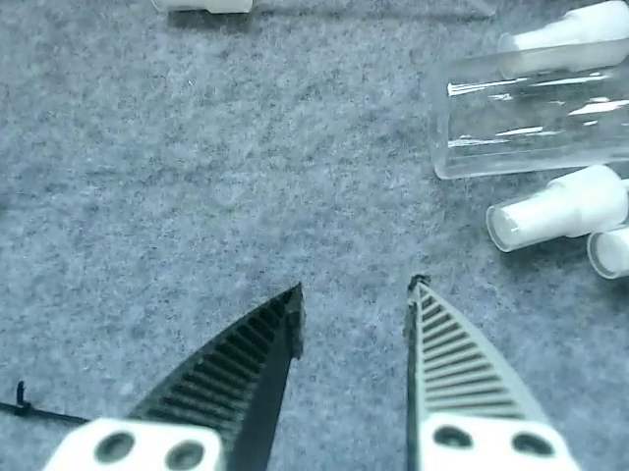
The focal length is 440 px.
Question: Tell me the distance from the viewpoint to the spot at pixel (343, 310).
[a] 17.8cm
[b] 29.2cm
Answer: a

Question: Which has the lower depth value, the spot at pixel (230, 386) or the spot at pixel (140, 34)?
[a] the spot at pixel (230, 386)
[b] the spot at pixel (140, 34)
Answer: a

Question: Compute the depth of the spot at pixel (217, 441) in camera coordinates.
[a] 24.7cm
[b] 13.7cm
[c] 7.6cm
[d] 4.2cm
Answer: c

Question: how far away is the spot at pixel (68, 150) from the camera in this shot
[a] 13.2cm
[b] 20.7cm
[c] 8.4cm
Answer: b

